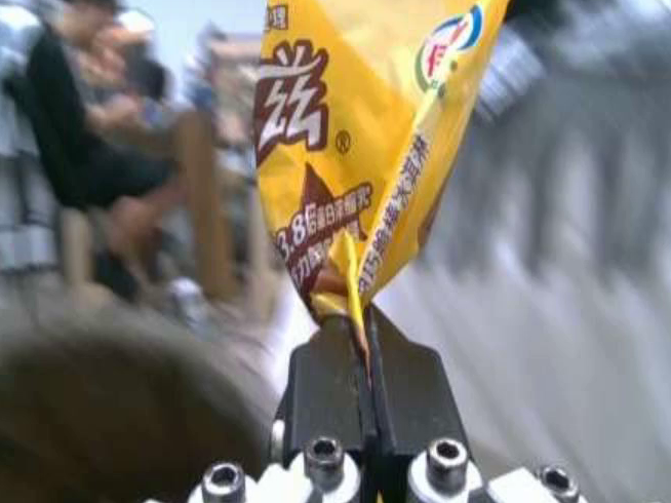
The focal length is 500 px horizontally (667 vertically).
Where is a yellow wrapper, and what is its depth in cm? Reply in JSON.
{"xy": [380, 36], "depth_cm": 13.7}
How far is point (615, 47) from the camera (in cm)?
27.0
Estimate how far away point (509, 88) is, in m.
0.324
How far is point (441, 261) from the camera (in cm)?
43.8
